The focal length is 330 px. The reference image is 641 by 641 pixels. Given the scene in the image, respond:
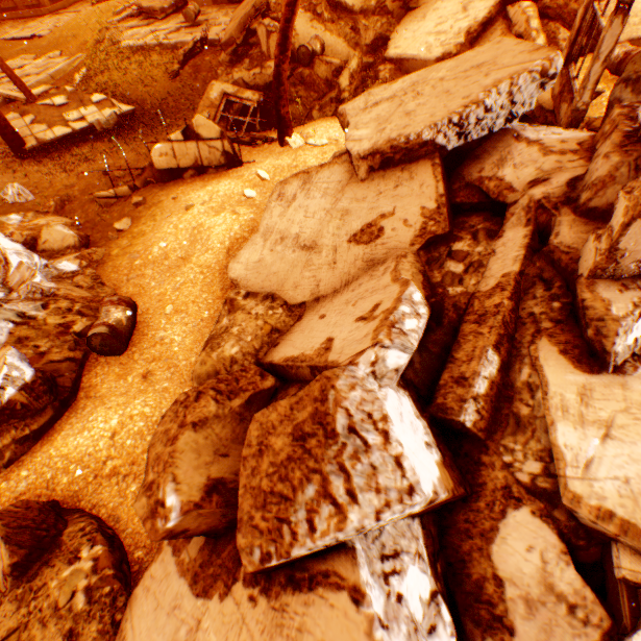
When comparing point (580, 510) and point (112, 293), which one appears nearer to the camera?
point (580, 510)

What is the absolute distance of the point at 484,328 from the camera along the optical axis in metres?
3.28

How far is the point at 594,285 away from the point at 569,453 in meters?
1.45

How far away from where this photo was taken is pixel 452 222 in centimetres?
453

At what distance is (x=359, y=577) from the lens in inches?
79.7

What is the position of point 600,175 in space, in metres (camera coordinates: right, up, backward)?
(2.64, 1.37, -3.12)

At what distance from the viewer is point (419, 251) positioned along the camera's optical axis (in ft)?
13.7

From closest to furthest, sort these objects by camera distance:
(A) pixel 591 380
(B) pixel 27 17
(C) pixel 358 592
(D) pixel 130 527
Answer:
1. (C) pixel 358 592
2. (A) pixel 591 380
3. (D) pixel 130 527
4. (B) pixel 27 17

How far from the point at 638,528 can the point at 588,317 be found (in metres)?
1.55

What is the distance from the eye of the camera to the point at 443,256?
409 centimetres

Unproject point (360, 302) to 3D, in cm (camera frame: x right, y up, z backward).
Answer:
(44, 20, -370)

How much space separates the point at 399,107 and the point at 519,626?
607 centimetres

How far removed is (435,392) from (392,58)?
10991mm

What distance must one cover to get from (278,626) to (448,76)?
21.8ft

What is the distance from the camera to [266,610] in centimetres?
225

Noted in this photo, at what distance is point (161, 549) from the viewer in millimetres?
3397

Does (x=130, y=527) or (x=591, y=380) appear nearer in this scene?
(x=591, y=380)

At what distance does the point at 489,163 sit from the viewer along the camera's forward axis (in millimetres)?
4547

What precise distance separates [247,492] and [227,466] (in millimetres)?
656

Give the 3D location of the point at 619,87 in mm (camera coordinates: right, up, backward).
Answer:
(3939, 3076, -4355)

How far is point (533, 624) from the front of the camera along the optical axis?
2330 mm

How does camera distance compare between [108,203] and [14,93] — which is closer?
[108,203]

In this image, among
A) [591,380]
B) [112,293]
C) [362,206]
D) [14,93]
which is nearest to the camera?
[591,380]
